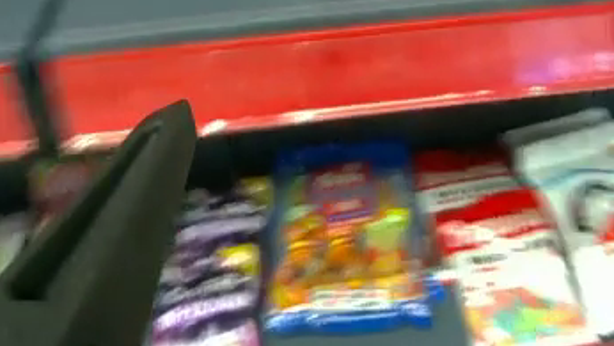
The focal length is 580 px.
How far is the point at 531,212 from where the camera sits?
1.968 ft

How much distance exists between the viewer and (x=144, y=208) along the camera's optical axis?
103 millimetres

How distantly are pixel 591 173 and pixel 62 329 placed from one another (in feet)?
2.11

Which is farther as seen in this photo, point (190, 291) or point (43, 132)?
point (190, 291)

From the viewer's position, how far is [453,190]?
663 millimetres

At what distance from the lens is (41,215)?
28.94 inches

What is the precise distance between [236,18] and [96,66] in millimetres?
63

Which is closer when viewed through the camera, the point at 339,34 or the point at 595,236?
the point at 339,34

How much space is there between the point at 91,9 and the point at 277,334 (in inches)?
15.94

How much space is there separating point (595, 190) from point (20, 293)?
63.1 cm

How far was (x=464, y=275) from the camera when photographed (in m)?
0.58

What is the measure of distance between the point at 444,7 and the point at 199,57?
108 millimetres

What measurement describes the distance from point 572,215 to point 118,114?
0.50 metres

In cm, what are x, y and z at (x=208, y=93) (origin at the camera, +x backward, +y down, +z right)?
(-25.8, -3.5, -4.2)

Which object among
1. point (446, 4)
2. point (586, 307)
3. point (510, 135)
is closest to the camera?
point (446, 4)

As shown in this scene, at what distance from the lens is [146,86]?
0.26 m

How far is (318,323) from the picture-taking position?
1.897 ft

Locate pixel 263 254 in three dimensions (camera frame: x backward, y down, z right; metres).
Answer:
(-0.641, 0.089, -0.045)

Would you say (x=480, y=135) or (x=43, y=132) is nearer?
(x=43, y=132)

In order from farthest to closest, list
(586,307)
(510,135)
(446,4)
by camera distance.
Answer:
(510,135), (586,307), (446,4)

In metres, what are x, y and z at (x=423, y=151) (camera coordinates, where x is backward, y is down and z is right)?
(-0.733, -0.026, 0.150)

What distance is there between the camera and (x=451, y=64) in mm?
249

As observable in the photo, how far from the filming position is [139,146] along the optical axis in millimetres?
112
